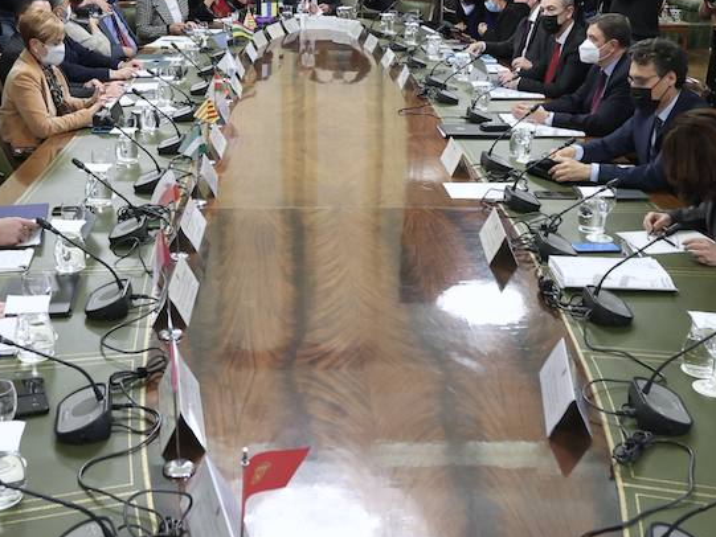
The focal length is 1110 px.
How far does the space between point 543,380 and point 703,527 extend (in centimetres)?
48

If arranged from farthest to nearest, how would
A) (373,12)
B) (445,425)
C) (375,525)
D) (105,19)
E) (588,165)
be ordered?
1. (373,12)
2. (105,19)
3. (588,165)
4. (445,425)
5. (375,525)

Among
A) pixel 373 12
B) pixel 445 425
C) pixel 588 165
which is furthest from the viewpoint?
pixel 373 12

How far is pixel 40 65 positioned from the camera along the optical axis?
4.70 m

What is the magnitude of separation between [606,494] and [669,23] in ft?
27.7

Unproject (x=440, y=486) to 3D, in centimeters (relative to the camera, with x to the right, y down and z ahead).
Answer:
(13, 36, 180)

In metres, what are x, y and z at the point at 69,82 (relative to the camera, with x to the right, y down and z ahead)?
(-1.54, -0.99, 5.86)

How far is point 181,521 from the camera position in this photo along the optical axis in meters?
1.65

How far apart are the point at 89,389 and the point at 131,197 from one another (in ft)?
4.87

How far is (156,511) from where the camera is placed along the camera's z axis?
1.71m

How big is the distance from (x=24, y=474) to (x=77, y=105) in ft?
11.1

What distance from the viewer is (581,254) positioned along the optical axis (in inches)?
114

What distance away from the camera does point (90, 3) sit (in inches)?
256

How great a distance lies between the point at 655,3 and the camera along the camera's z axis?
21.4ft

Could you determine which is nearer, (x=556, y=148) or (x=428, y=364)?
(x=428, y=364)

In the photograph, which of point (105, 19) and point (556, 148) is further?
point (105, 19)

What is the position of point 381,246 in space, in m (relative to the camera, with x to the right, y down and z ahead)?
(0.06, -0.06, 2.99)

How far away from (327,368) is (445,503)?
0.55m

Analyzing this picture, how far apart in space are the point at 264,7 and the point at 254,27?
1196 millimetres

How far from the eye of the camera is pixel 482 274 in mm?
2787

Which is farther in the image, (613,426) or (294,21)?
(294,21)

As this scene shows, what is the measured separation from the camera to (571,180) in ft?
12.0

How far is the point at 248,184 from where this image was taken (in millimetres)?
3647
